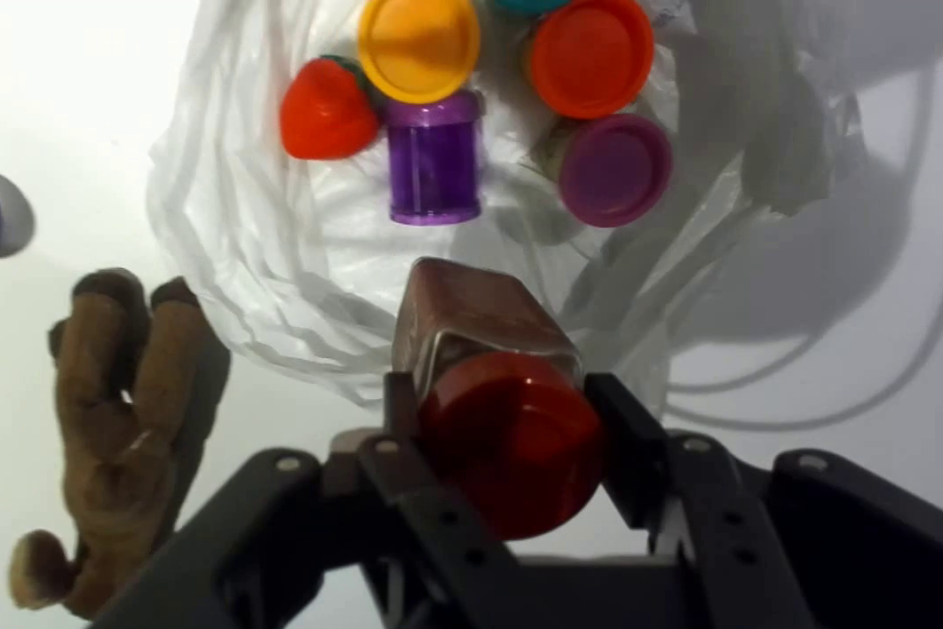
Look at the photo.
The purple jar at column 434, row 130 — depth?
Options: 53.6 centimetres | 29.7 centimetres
29.7 centimetres
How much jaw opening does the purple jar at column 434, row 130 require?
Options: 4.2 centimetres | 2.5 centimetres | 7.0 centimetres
4.2 centimetres
